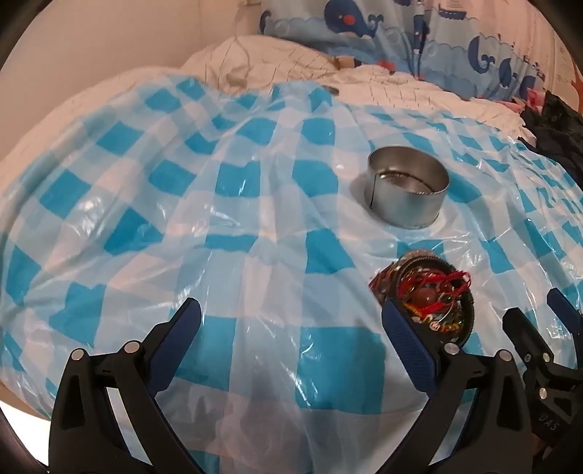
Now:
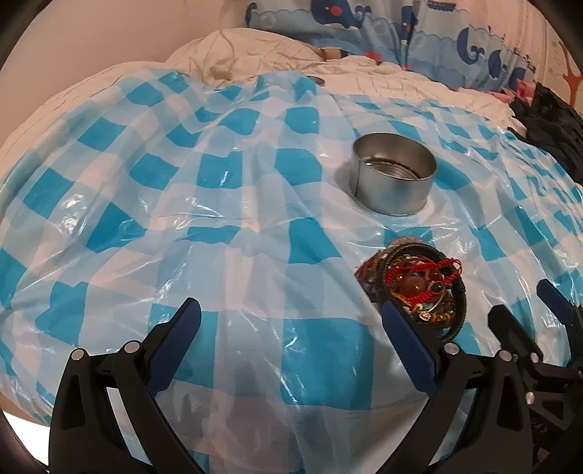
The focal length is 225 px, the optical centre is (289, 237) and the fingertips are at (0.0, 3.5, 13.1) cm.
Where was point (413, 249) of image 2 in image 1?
[424, 261]
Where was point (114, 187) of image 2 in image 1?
[133, 192]
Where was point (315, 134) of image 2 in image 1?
[330, 146]
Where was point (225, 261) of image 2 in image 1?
[244, 269]
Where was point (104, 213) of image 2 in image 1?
[122, 217]
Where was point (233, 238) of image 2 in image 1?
[251, 247]
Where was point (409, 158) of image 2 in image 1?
[422, 171]
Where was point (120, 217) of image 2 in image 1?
[139, 222]
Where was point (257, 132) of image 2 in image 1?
[274, 142]
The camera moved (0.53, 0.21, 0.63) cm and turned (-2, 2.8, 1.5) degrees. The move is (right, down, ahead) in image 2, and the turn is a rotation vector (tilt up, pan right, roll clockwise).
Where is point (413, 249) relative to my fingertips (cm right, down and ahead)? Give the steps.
Same point in image 1: (424, 261)
Lens distortion: too large to triangulate
Estimated depth ≈ 15.2 cm
Right of the camera ≈ 9.3 cm
Down from the camera ≈ 0.9 cm
Offset = (right, down, depth) - fingertips = (9.3, 0.9, 15.2) - (0.0, 3.5, 13.1) = (9.3, -2.6, 2.1) cm
Between the fingers? no
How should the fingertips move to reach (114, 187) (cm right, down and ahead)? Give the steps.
Same point in image 1: (133, 192)
Lens distortion: too large to triangulate
Estimated depth ≈ 18.6 cm
Right of the camera ≈ -19.1 cm
Down from the camera ≈ -5.4 cm
Offset = (right, down, depth) - fingertips = (-19.1, -5.4, 18.6) - (0.0, 3.5, 13.1) = (-19.1, -8.9, 5.5) cm
Between the fingers? no
